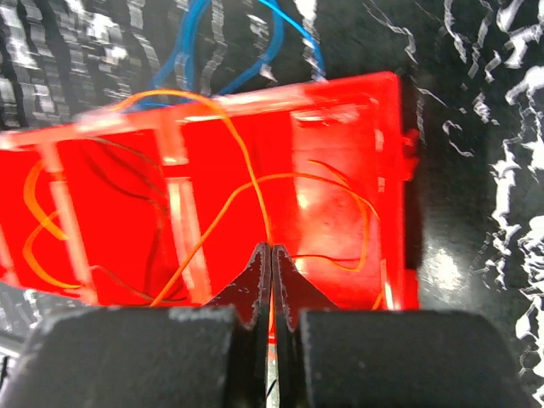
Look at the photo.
Between point (261, 107) and the red tray located at (340, 136), the one that lies farther from the camera is the red tray located at (340, 136).
Point (80, 31) lies at a distance from the red tray located at (340, 136) of about 26 cm.
Point (458, 293) and point (261, 107) are 17 cm apart.
In camera coordinates, point (80, 31) has a depth of 30 cm.
